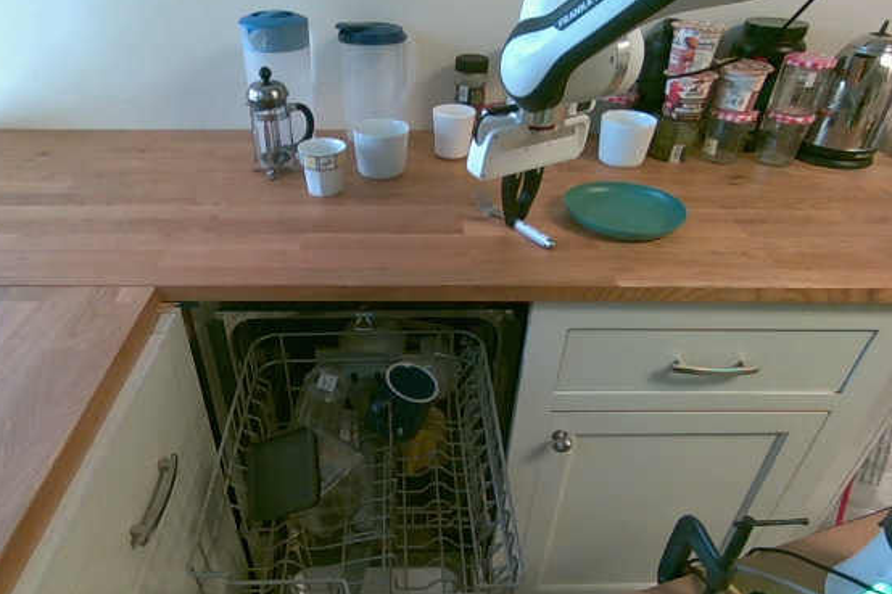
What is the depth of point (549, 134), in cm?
90.9
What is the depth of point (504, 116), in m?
0.862
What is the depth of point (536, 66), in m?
0.694
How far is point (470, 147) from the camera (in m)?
0.880
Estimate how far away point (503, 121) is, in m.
0.865
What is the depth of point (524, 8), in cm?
79.5
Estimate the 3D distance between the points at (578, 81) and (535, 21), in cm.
8.0
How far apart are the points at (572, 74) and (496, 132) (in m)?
0.170
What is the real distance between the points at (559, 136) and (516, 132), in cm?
9.0
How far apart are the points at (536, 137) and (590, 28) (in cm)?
26.3
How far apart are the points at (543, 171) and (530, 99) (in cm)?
24.5
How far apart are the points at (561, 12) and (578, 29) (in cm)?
3.0
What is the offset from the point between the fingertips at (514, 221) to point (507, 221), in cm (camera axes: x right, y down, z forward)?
-1.4, 0.4, -2.1
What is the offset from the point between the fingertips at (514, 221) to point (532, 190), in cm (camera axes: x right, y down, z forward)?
2.0, -3.9, -3.6
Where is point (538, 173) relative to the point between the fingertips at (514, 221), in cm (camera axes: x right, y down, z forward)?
2.6, -6.1, -5.2
